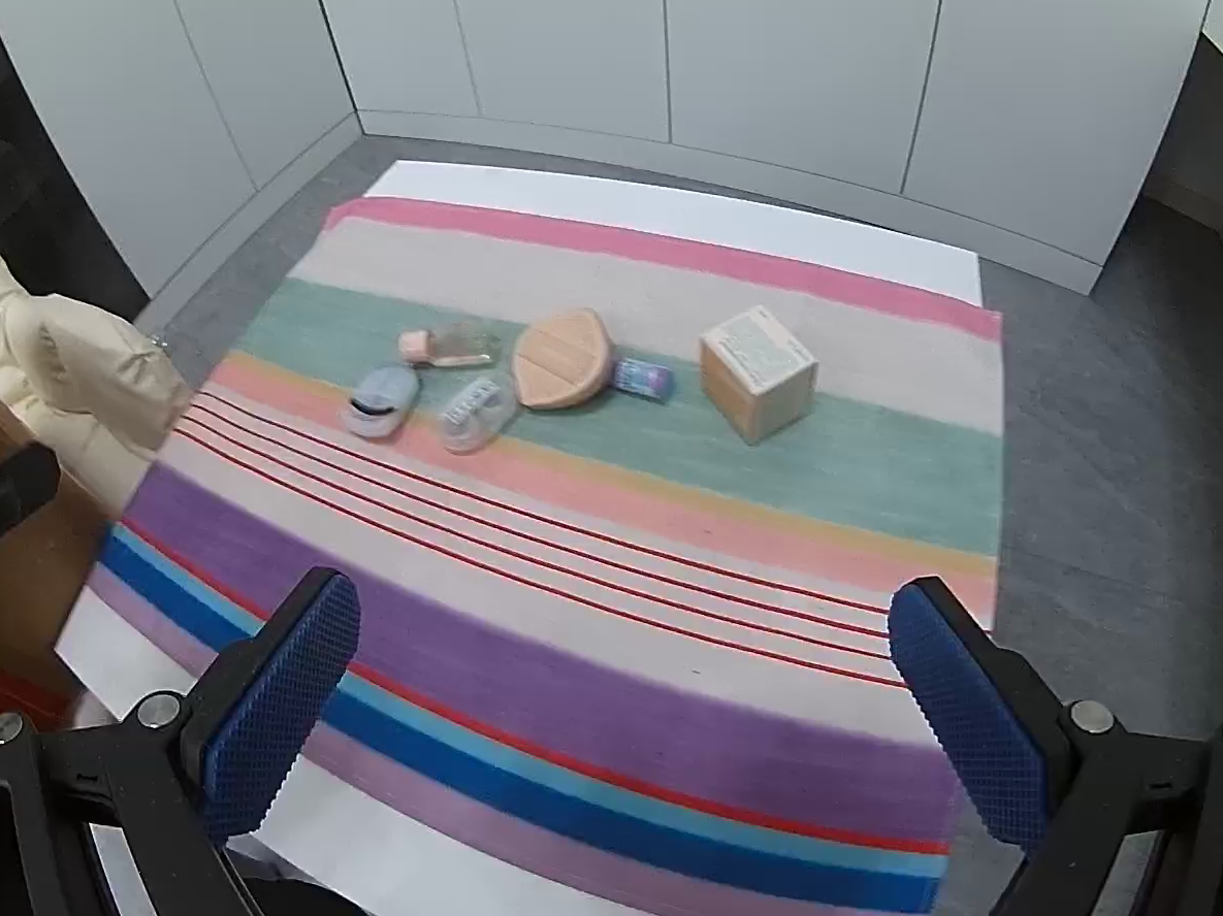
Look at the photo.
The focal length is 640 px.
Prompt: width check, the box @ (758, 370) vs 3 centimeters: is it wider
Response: Yes

